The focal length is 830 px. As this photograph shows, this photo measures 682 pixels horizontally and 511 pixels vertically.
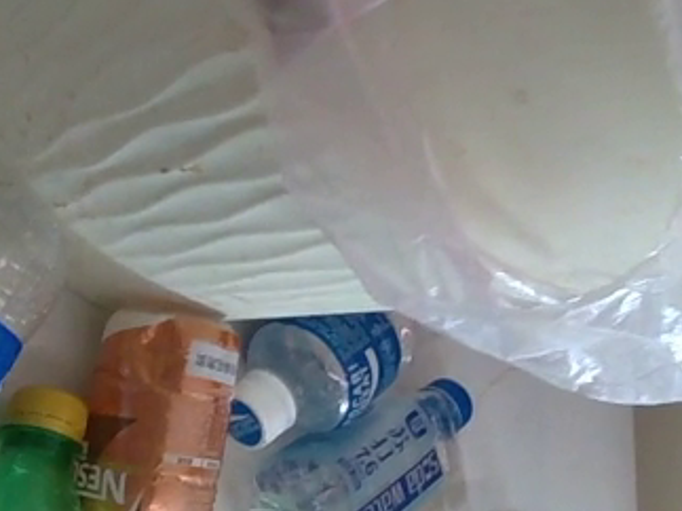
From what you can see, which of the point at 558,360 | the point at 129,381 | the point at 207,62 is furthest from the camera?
the point at 129,381

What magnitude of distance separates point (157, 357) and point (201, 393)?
2.2 cm

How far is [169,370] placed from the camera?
307 millimetres

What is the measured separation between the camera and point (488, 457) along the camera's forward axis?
57.5 centimetres

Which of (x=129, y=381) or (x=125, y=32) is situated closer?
(x=125, y=32)

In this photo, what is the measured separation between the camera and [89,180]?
10.65 inches

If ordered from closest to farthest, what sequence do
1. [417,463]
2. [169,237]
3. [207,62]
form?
[207,62], [169,237], [417,463]

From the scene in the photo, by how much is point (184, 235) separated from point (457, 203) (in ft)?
0.384

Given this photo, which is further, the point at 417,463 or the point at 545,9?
the point at 417,463

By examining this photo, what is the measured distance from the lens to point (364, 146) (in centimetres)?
18.2

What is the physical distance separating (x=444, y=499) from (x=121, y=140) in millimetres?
367

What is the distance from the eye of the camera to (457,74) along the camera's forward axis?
0.541 ft

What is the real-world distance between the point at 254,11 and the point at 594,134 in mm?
78

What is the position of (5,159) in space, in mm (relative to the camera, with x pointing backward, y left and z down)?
(-294, 121, -35)

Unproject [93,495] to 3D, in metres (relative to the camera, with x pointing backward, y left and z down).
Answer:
(-0.299, 0.092, 0.090)

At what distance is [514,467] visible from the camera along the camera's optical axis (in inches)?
23.54

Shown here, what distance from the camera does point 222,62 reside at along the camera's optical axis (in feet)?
0.691

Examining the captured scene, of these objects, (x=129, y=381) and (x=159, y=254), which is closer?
(x=159, y=254)

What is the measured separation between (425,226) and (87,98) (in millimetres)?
123

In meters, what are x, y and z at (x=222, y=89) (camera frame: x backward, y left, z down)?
(-0.215, 0.031, -0.042)

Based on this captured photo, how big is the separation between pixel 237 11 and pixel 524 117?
7.2 centimetres

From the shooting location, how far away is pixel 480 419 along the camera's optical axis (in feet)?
1.880

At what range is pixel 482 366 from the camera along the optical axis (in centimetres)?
58.6
